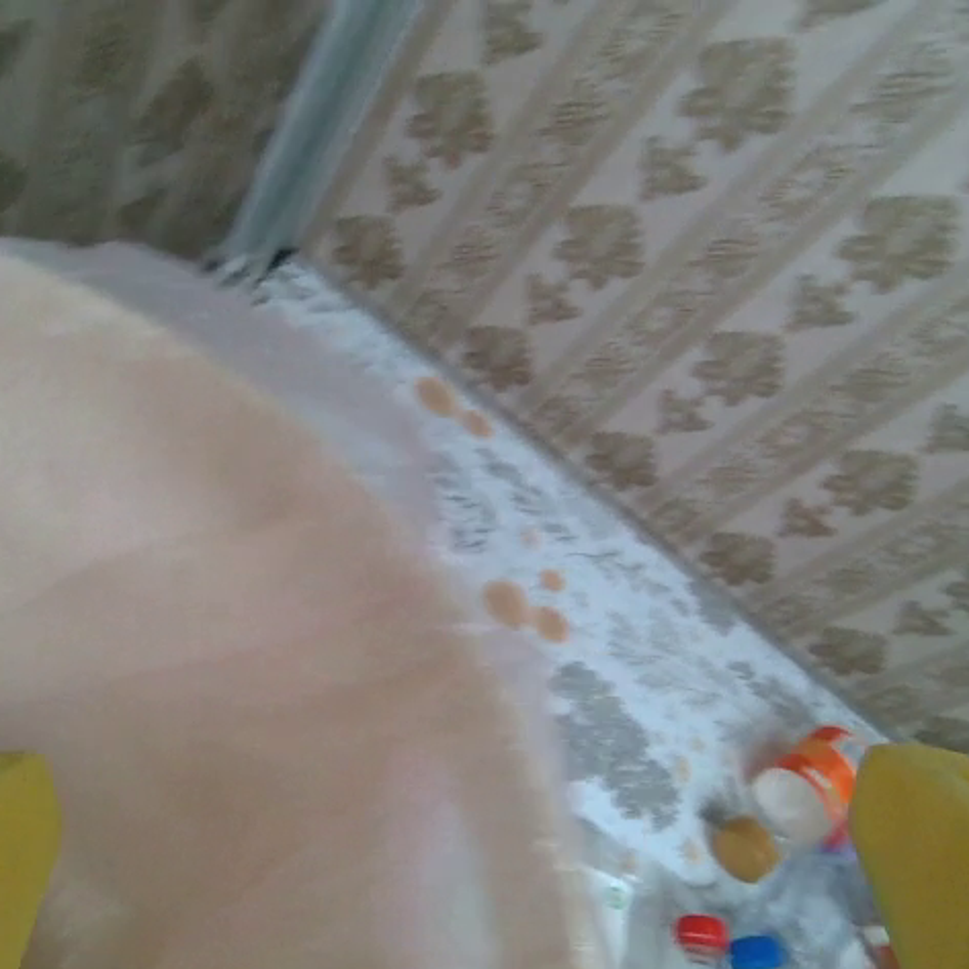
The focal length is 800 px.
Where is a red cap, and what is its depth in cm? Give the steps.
Location: (701, 933)
Endpoints: (677, 935), (728, 935)
Apparent size = 728 - 677 = 51 px
Actual size ≈ 3.1 cm
Depth = focal length × actual size / apparent size = 800 × 3.1 / 51 = 48.6 cm
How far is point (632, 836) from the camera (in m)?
0.533
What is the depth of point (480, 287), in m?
0.649
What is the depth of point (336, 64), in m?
0.545
